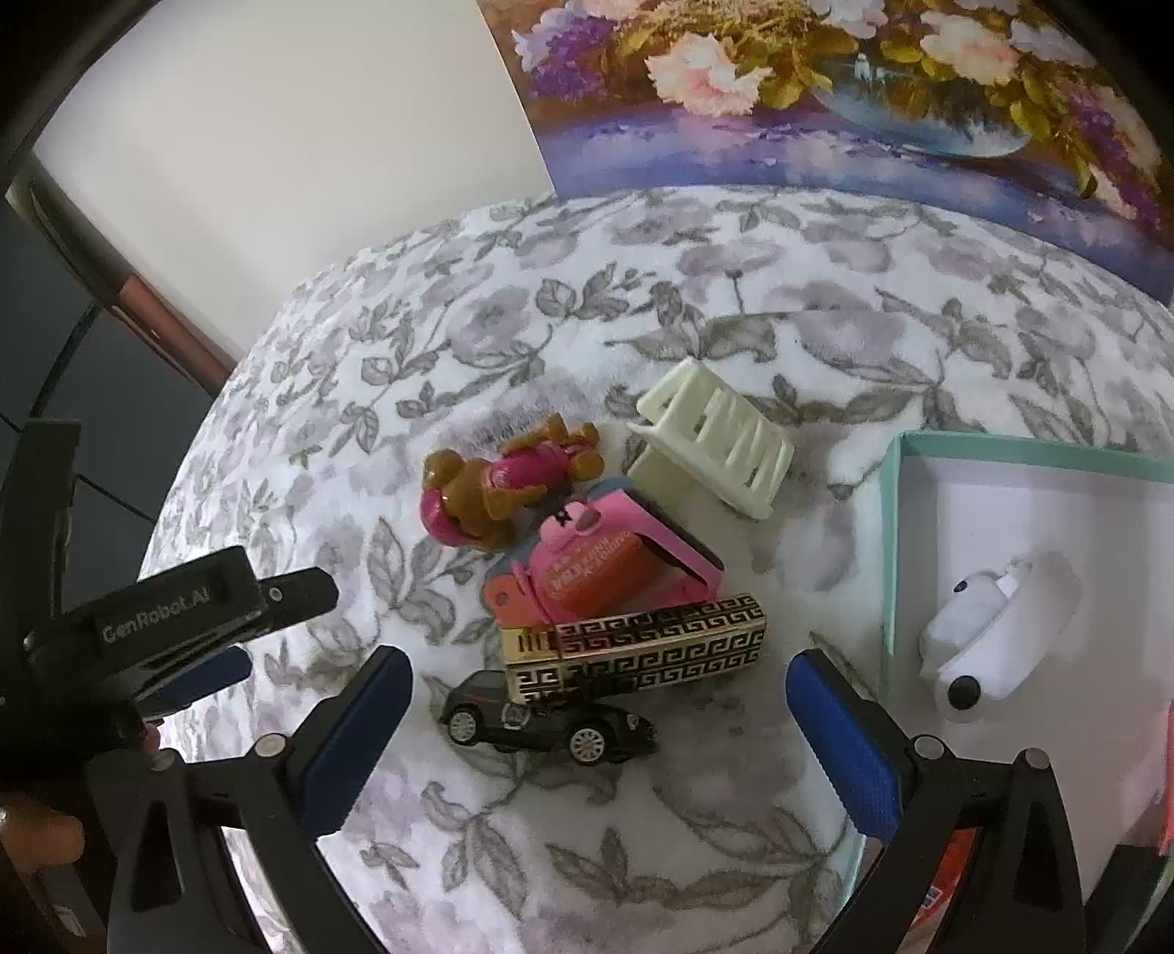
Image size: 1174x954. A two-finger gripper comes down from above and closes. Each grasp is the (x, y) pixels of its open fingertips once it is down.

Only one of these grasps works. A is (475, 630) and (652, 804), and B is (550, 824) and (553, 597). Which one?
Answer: A

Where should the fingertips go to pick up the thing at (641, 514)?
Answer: [[504, 580], [632, 790]]

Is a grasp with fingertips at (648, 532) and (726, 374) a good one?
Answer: Yes

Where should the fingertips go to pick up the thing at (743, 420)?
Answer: [[636, 415], [782, 495]]

